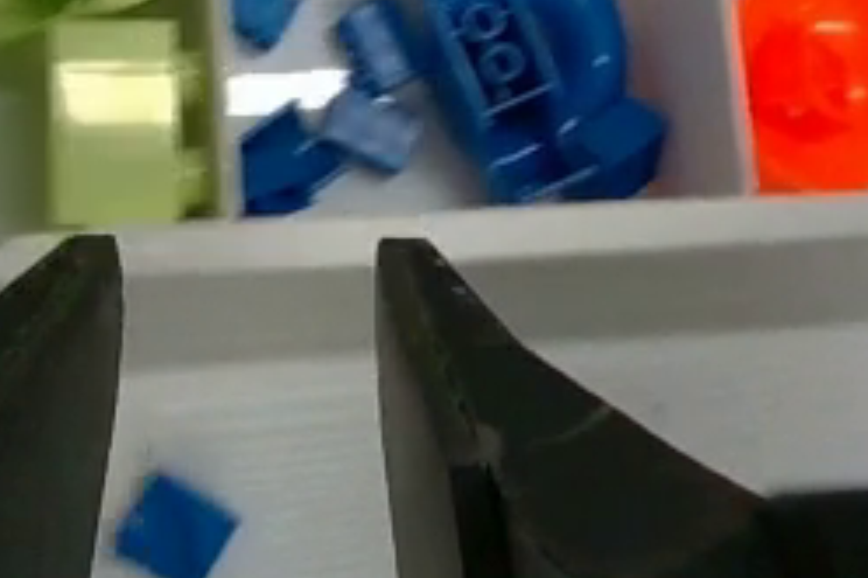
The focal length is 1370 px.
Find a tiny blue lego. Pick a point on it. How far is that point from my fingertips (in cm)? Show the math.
Where the fingertips would meet: pixel (266, 267), depth ≈ 14.9 cm
Tiny blue lego: pixel (176, 534), depth ≈ 23.0 cm
Ahead = object depth - fingertip depth = 23.0 - 14.9 = 8.1 cm
Right of the fingertips ≈ -1.8 cm
Down from the fingertips ≈ 5.4 cm
Total distance = √(ahead² + right² + down²) = √(8.1² + (-1.8)² + 5.4²) = 9.9 cm
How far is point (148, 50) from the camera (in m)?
0.21
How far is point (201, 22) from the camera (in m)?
0.21
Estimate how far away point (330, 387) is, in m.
0.24
